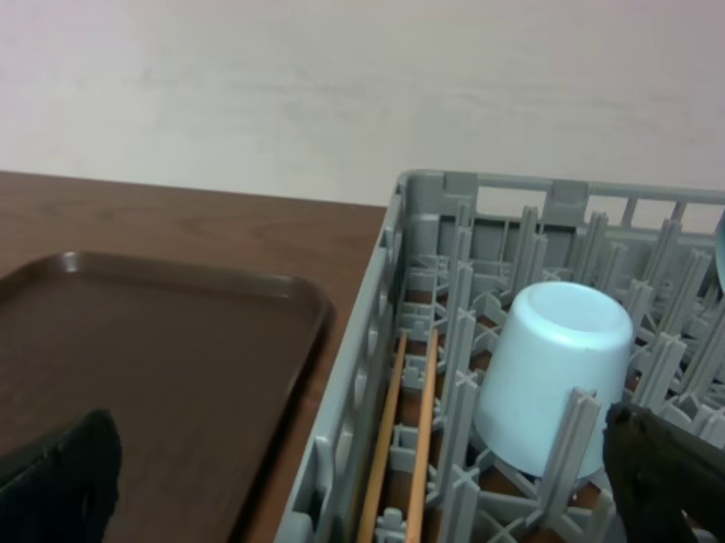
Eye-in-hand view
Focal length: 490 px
What is the depth value of point [626, 225]? I need it in m.
0.445
What is the depth value of point [21, 127]? I need it in m.
0.680
What is the depth value of point [684, 498]? I need it in m.
0.071
What is the depth value of point [470, 71]? I need it in m.
0.533
What is the depth value of point [414, 314]? I need it in m.
0.409
